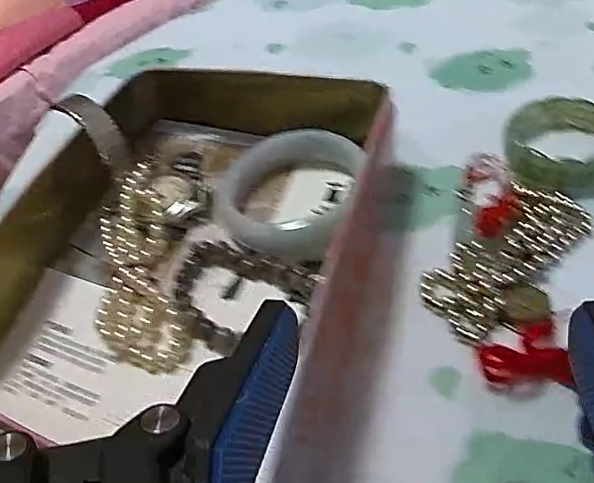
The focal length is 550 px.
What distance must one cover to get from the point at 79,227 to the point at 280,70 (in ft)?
0.543

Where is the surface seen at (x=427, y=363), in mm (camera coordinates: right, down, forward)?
(47, 47, 200)

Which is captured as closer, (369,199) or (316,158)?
(369,199)

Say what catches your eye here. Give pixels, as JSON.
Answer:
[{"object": "pearl strand", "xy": [140, 268]}, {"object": "dark bead bracelet", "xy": [247, 268]}, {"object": "pale jade bangle", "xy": [296, 192]}]

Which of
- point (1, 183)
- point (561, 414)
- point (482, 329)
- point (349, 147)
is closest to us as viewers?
point (561, 414)

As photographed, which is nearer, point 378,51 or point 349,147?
point 349,147

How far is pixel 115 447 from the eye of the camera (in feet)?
0.263

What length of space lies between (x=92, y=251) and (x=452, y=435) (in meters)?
0.185

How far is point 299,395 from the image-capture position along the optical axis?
155 millimetres

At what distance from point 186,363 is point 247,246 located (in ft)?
0.195

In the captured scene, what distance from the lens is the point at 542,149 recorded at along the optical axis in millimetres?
261

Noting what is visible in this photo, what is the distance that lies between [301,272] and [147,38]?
0.896 feet

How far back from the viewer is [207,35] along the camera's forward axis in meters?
0.391

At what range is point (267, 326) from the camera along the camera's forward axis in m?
0.112

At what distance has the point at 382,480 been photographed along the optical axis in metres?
0.173

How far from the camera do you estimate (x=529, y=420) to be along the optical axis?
0.575ft

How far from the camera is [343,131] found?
0.908 feet

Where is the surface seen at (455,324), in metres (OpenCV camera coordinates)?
(0.060, 0.033, 0.206)
